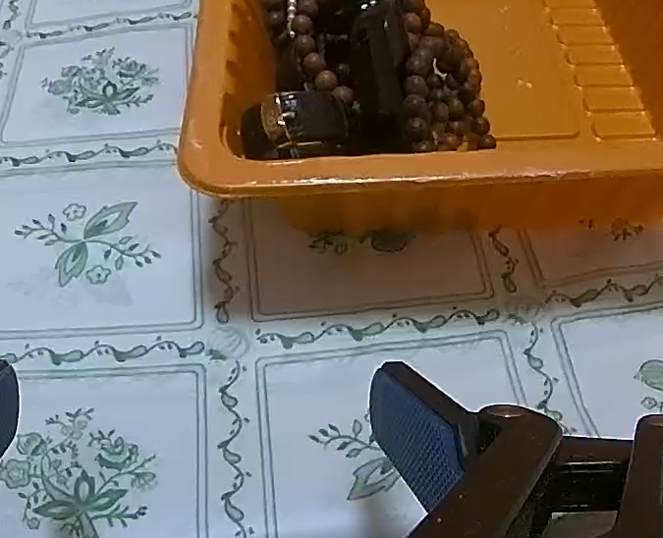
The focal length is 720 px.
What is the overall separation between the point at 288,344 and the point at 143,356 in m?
0.05

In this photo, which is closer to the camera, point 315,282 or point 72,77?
point 315,282

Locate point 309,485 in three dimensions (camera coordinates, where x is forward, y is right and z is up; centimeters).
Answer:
(20.5, -0.5, -6.2)

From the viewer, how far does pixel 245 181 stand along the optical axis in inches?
7.59

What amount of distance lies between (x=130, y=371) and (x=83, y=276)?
4.0 centimetres

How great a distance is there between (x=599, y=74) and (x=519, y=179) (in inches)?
5.41

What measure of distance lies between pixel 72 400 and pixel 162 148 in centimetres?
10.6

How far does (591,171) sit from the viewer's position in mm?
201

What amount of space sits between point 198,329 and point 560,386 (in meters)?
0.12

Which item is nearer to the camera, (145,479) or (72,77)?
(145,479)

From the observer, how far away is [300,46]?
0.25 m

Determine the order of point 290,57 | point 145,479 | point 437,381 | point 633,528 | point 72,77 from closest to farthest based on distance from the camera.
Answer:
point 633,528 < point 145,479 < point 437,381 < point 290,57 < point 72,77

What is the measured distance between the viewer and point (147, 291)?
0.24 m

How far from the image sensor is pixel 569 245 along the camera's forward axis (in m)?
0.26

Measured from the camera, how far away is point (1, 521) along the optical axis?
0.19 meters

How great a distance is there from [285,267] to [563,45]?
170 mm

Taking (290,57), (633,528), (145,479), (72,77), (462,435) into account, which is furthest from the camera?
(72,77)

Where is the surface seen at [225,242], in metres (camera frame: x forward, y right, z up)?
(0.253, -0.037, 0.009)

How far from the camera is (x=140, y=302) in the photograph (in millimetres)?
238

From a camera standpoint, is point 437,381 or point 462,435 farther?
point 437,381

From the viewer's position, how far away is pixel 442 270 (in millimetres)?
250

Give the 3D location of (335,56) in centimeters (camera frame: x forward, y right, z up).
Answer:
(25.5, 0.3, 7.5)

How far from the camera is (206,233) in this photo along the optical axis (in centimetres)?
25.4
